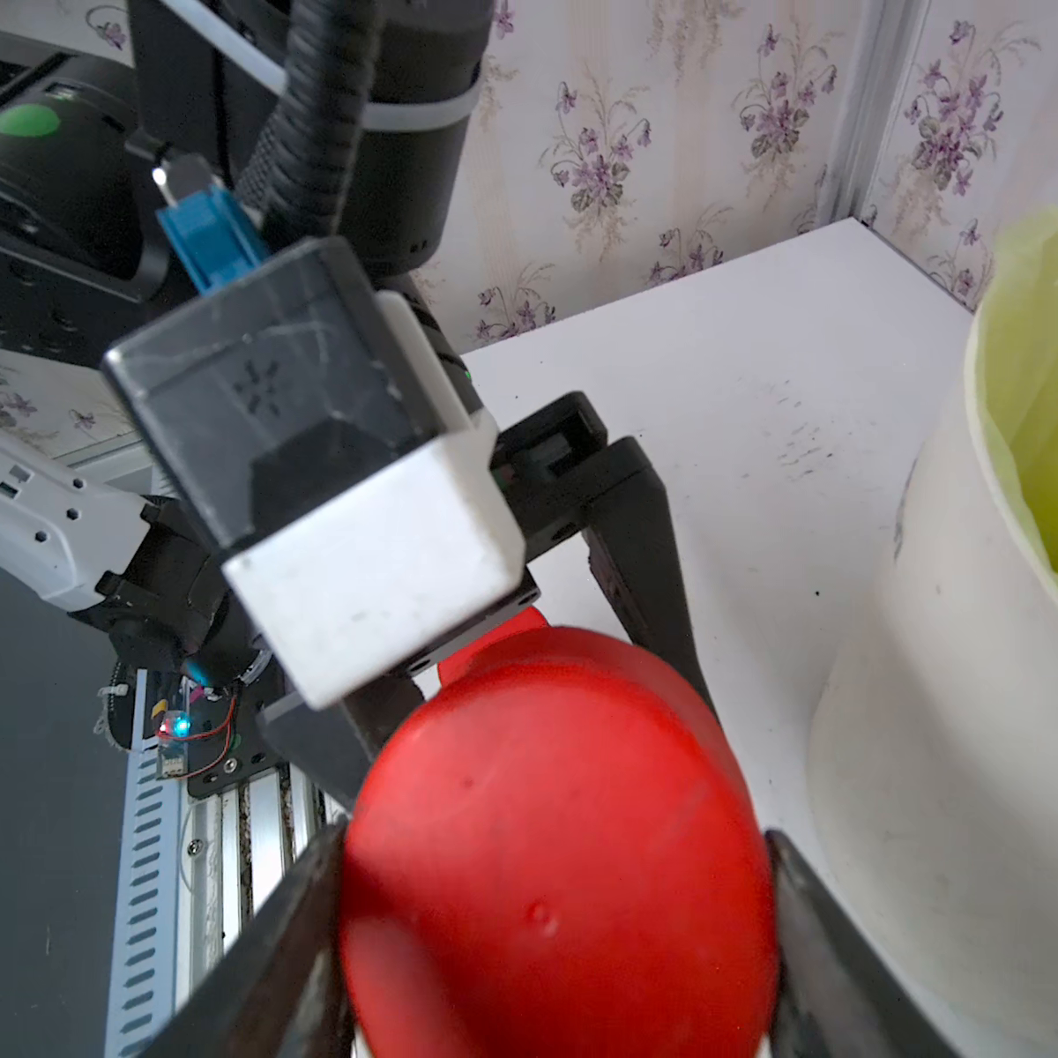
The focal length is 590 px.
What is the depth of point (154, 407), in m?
0.070
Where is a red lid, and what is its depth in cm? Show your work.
Position in the image: (556, 872)
Endpoints: (346, 843), (763, 843)
Size in pixels = 763 - 346 = 417 px
Actual size ≈ 5.9 cm
Distance from the camera = focal length · actual size / size in pixels = 590 · 5.9 / 417 = 8.3 cm
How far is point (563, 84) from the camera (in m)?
0.569
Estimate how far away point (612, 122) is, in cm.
60.8
